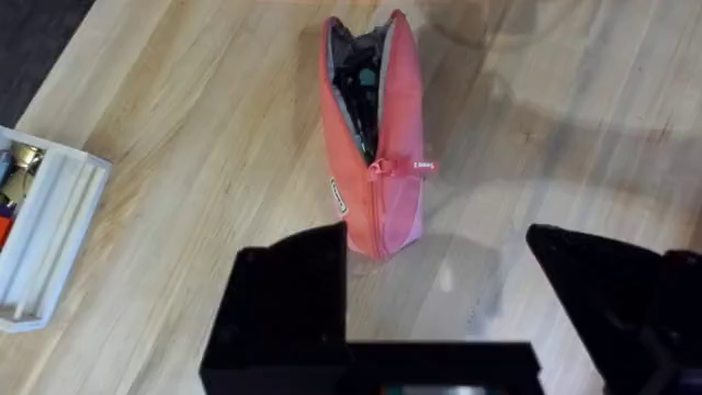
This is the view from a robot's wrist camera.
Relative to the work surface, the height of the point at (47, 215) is 0.7in.
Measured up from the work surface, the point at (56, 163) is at 1.4in.
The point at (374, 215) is 3.4in above the work surface.
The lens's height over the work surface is 16.3in.
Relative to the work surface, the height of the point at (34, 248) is 0.7in.
